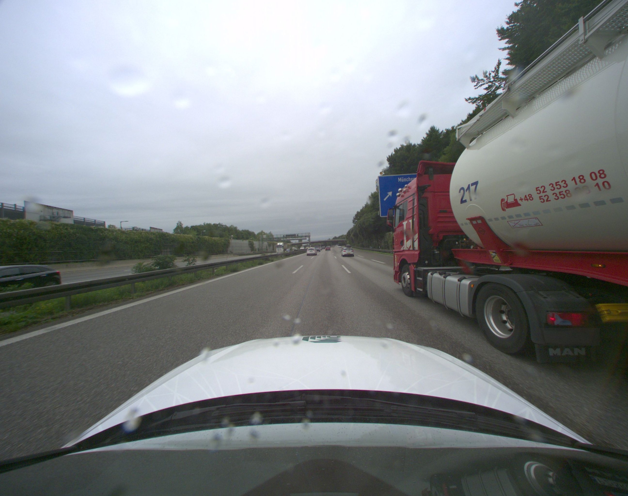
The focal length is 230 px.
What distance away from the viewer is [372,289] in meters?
8.28

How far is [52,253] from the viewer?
23737 millimetres

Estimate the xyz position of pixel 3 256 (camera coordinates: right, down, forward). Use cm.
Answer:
(-1733, 54, 1295)

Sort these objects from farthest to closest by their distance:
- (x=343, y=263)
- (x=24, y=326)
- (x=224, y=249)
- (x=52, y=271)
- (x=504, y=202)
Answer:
(x=224, y=249) → (x=343, y=263) → (x=52, y=271) → (x=24, y=326) → (x=504, y=202)

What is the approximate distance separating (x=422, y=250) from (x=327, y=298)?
2.95 m

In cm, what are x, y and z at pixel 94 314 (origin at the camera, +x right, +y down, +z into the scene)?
(-531, 159, 556)

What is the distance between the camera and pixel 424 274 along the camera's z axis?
5.85 meters

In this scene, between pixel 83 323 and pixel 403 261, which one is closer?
pixel 83 323

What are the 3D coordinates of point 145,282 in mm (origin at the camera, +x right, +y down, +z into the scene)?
(-6549, 1337, 8888)

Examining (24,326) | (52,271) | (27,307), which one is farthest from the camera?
(52,271)

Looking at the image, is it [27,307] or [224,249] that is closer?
[27,307]

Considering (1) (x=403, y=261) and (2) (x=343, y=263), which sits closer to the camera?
(1) (x=403, y=261)

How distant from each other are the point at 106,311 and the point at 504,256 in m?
8.78

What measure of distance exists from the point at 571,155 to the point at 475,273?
313cm

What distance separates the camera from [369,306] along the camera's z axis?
6.00 meters

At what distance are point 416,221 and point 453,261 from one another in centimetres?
142

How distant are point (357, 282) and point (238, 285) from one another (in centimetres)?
503

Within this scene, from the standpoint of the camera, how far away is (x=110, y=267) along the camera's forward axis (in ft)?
89.8

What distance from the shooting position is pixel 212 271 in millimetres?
15408

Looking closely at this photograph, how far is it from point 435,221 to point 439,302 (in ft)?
6.38

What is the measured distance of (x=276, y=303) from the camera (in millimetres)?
6473

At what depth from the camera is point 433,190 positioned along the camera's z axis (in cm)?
546

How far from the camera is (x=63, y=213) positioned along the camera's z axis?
66317 mm
